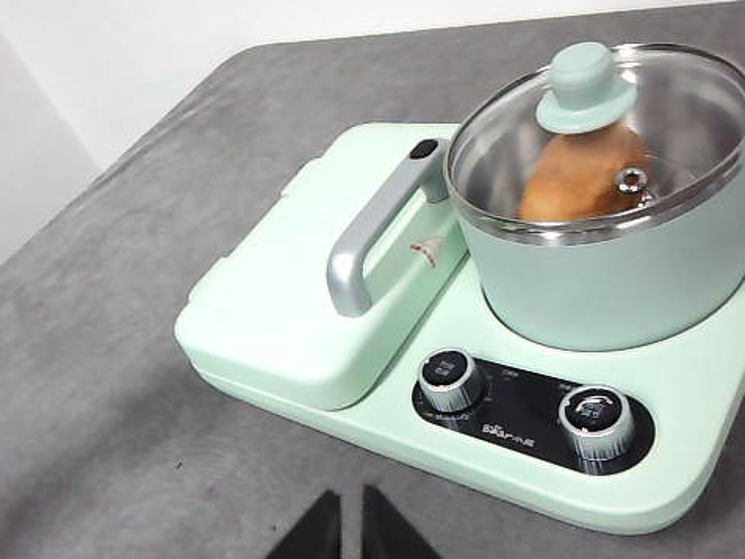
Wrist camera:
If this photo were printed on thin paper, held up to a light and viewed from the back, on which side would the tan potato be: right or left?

Left.

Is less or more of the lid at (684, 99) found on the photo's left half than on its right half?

Less.

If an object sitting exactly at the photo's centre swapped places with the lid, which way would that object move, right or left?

Right.

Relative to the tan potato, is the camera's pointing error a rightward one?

No.

